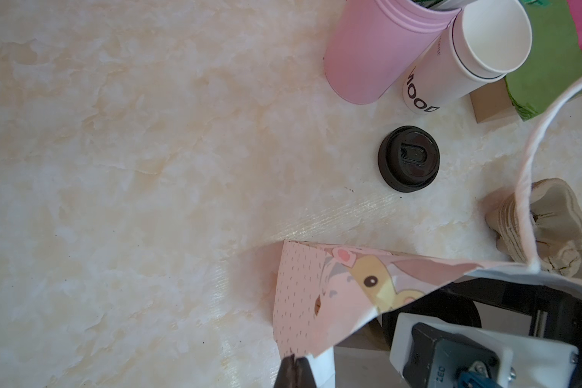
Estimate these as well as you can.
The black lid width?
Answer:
8.8 cm
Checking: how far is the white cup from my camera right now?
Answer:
27.2 cm
